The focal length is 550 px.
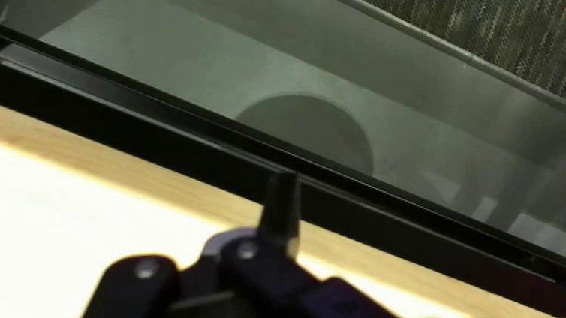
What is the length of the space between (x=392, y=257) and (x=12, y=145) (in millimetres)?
230

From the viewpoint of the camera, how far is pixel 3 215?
1.060ft

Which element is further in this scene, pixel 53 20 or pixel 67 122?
pixel 53 20

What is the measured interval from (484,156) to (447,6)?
1.282ft

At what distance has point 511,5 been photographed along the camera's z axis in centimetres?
116.2

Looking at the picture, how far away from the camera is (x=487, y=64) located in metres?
1.229

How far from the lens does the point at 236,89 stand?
1342mm

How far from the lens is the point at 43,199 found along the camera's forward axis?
0.317m

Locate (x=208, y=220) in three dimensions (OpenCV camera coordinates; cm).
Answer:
(-4.1, 3.5, 32.2)

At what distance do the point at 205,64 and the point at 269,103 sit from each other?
0.574ft

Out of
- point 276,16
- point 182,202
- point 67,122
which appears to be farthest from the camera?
point 276,16

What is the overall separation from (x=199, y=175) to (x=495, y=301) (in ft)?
0.686

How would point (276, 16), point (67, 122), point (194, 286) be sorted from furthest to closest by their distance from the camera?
point (276, 16)
point (67, 122)
point (194, 286)

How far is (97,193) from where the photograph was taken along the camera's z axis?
12.30 inches

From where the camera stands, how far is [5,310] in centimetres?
34.8

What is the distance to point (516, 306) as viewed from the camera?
352 millimetres

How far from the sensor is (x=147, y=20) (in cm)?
130.4

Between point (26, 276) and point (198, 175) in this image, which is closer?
point (26, 276)

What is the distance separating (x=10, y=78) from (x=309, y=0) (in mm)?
949

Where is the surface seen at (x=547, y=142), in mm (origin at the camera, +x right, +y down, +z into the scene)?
(653, -39, 1293)

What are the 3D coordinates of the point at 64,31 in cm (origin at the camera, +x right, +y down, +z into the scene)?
(-50.6, -30.1, 134.7)

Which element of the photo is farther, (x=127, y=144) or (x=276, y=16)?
(x=276, y=16)

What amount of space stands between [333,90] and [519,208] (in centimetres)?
57.9
